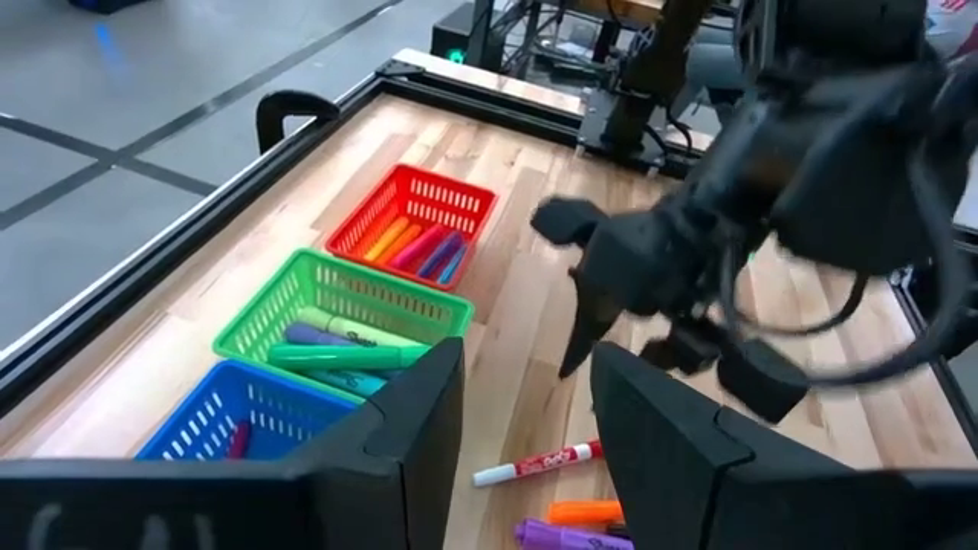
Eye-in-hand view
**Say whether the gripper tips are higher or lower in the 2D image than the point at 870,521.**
higher

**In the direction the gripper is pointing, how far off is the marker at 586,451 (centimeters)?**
about 20.6 cm

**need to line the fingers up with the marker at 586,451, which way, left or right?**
right

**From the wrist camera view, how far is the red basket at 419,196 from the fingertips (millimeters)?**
about 432 mm

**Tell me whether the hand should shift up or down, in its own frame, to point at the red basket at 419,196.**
down

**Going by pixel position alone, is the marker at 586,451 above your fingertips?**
no

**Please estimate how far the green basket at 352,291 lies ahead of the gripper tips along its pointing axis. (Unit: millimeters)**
about 281 mm

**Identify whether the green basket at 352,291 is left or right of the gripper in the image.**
left

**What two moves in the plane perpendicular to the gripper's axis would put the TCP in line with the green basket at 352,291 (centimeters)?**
12.6 cm left and 9.2 cm down

